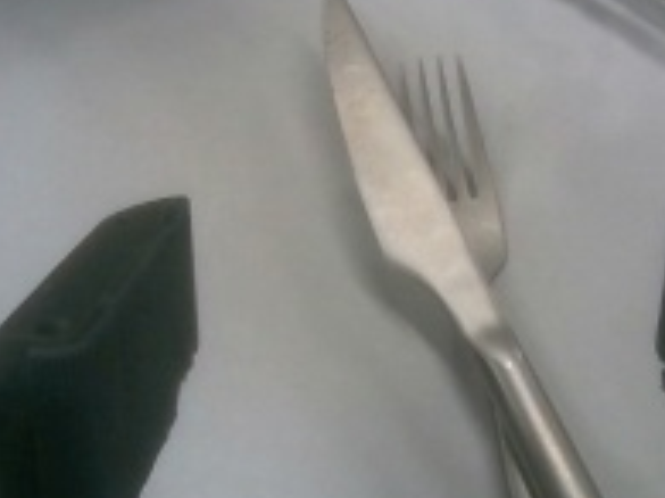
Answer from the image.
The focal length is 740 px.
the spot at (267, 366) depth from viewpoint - 186 millimetres
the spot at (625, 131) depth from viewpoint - 209 millimetres
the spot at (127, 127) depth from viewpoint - 235 millimetres
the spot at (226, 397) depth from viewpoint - 183 millimetres
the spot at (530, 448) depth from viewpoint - 157 millimetres
